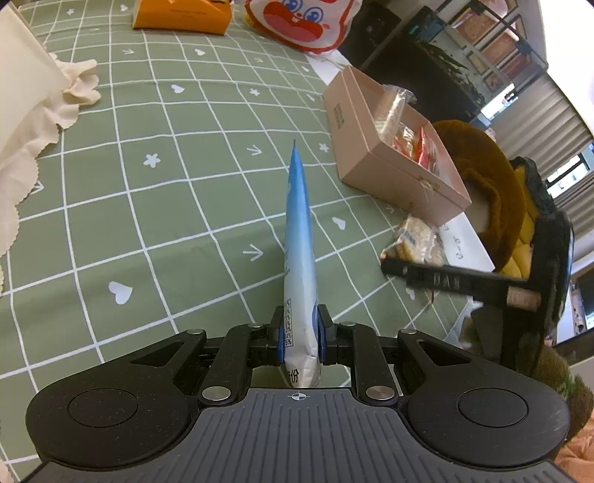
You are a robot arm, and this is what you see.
depth of the open pink box at pixel (x=386, y=163) 0.273 m
Q: distance between the open pink box at pixel (x=386, y=163) and the point at (x=395, y=278)? 0.120 m
Find the depth of the point at (x=515, y=203). 0.604 m
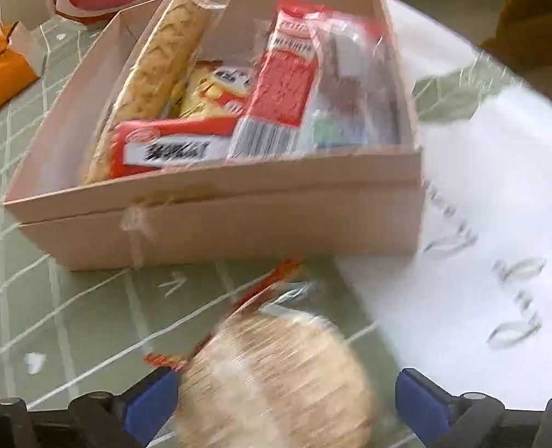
depth of the point at (x=95, y=88) 0.254 m
Q: distance between the point at (x=528, y=10) and the open cardboard box at pixel (x=226, y=220)? 0.543 m
Find the depth of the open cardboard box at pixel (x=226, y=220). 0.169 m
